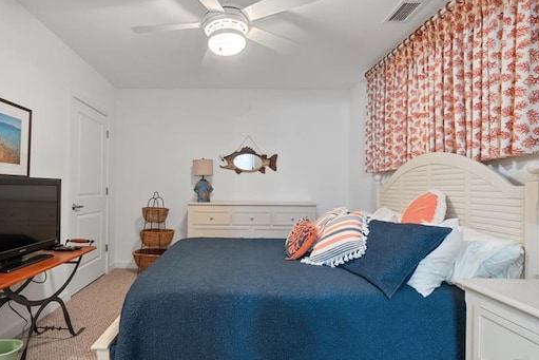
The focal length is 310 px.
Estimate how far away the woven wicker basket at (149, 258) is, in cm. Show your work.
Edges: (134, 261), (166, 249)
Actual size ≈ 38.3 cm
Size in pixels = √((166 − 134)² + (261 − 249)²) = 34 px
Distance = focal length × actual size ÷ size in pixels = 310 × 38.3 ÷ 34 = 349.2 cm
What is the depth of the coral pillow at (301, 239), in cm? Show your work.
Edges: (310, 219), (288, 260)
Actual size ≈ 30.7 cm
Size in pixels = √((310 − 288)² + (260 − 219)²) = 47 px
Distance = focal length × actual size ÷ size in pixels = 310 × 30.7 ÷ 47 = 202.5 cm
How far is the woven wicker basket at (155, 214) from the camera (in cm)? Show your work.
Edges: (142, 214), (167, 215)
Actual size ≈ 30.9 cm
Size in pixels = √((167 − 142)² + (215 − 214)²) = 25 px
Distance = focal length × actual size ÷ size in pixels = 310 × 30.9 ÷ 25 = 383.2 cm
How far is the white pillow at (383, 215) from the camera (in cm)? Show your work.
Edges: (370, 214), (401, 218)
Actual size ≈ 23.7 cm
Size in pixels = √((401 − 370)² + (218 − 214)²) = 31 px
Distance = focal length × actual size ÷ size in pixels = 310 × 23.7 ÷ 31 = 237.0 cm
